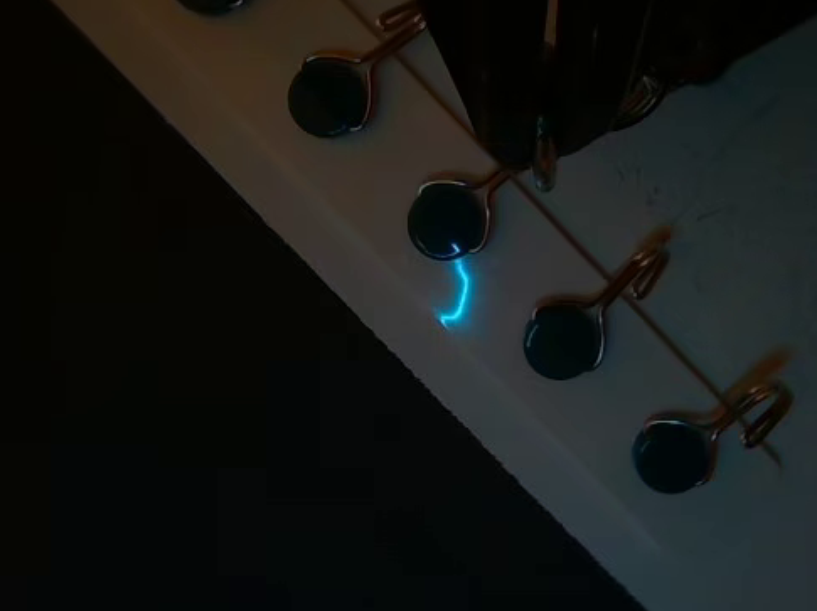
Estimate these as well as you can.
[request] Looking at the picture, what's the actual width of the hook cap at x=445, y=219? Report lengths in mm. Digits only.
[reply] 20
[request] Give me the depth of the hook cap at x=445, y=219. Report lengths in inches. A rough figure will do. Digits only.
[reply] 7
